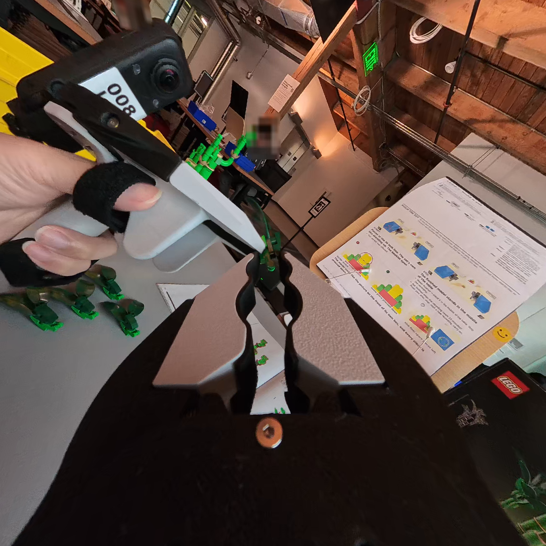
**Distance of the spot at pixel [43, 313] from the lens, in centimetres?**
19.7

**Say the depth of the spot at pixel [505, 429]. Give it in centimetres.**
28.4

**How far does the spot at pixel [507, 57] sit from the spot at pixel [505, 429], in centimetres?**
416.4

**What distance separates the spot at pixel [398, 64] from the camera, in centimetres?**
368.8

